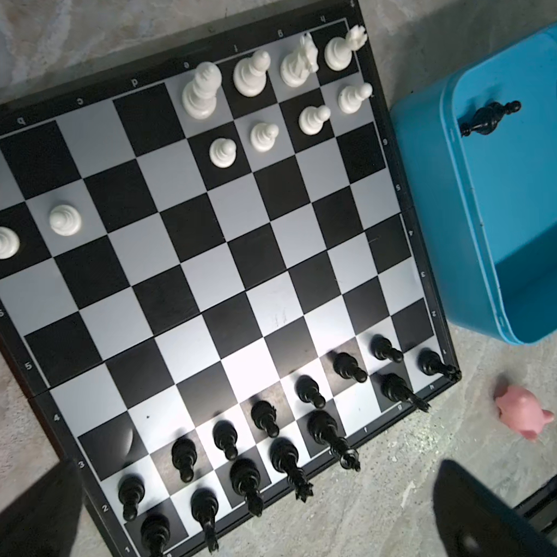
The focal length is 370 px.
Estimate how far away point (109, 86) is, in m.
0.206
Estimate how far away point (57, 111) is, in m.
0.200
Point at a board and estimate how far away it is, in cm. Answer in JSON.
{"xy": [171, 280], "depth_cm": 22.6}
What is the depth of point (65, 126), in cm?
20.2
